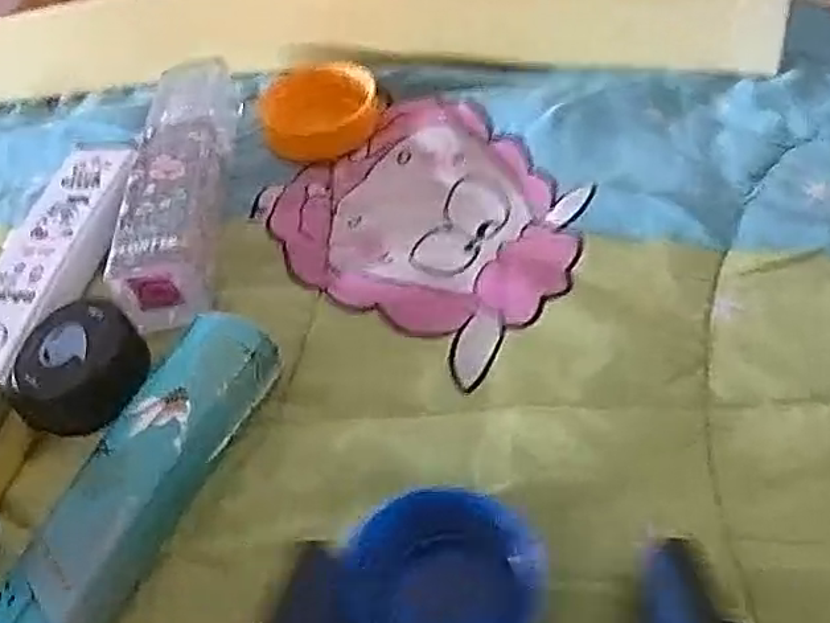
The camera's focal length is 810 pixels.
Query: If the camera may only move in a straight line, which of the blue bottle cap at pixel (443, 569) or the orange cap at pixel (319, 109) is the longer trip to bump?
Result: The orange cap.
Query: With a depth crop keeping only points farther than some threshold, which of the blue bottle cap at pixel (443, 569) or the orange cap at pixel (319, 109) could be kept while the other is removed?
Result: The orange cap.
